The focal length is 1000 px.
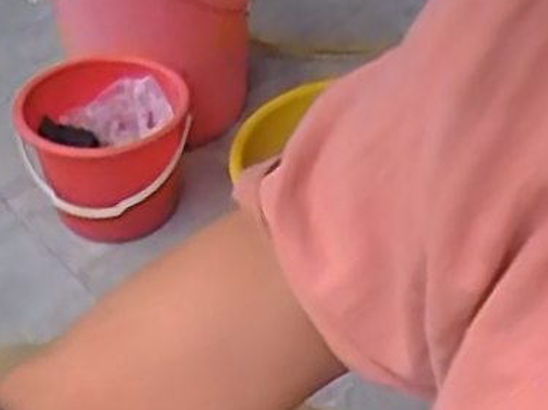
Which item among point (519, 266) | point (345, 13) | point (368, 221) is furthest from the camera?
point (345, 13)

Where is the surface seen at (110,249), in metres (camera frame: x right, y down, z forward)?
(-0.228, 0.062, 1.383)

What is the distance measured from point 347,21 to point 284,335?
159.1cm

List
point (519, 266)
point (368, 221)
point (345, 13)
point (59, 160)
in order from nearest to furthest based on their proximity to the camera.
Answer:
point (519, 266) < point (368, 221) < point (59, 160) < point (345, 13)

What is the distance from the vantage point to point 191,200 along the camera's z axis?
1496 millimetres

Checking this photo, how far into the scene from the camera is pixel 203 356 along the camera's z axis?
0.382 m

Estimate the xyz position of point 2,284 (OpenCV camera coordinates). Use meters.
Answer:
(-0.368, 0.107, 1.331)

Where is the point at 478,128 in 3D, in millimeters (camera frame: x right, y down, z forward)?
(51, -19, 254)

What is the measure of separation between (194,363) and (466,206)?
0.155m

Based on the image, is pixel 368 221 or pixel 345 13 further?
pixel 345 13

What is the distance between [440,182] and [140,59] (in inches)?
47.71

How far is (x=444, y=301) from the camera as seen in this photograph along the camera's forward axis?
0.929ft

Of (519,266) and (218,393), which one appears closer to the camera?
(519,266)

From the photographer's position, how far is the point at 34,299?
1.333 metres

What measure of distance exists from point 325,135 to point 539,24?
0.545 ft

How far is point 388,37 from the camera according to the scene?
1.917m

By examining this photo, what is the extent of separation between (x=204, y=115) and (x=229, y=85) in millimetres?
62

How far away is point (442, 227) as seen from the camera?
0.269 m

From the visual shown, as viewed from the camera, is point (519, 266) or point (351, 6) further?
point (351, 6)

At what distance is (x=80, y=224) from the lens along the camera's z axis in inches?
54.26

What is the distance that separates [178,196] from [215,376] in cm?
110.3

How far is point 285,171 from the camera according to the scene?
0.395 m

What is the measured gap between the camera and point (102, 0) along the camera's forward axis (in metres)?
1.350
